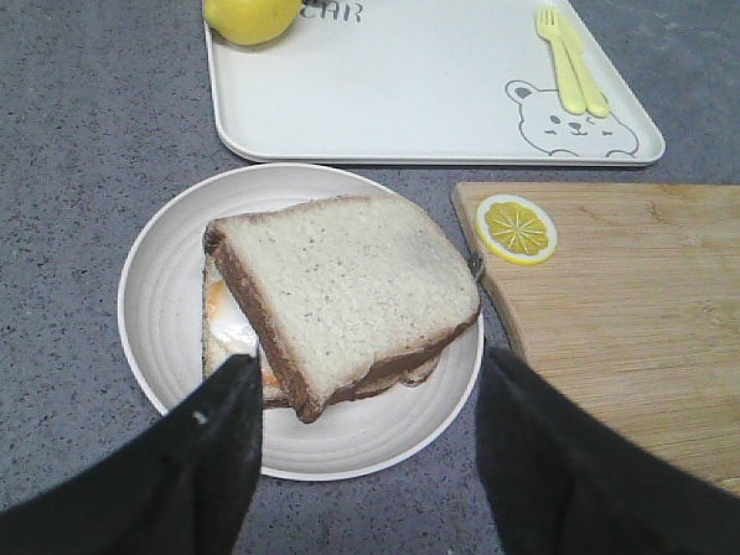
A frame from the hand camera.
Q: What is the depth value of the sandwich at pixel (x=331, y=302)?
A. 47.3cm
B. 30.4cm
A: B.
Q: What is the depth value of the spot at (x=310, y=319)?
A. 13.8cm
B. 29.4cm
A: B.
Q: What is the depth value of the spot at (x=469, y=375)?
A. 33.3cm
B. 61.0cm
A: A.
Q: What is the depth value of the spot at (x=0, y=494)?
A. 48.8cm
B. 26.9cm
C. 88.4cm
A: B.
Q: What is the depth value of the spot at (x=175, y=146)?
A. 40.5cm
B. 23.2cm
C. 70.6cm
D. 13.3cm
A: A.
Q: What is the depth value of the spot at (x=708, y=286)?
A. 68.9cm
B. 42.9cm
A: B.
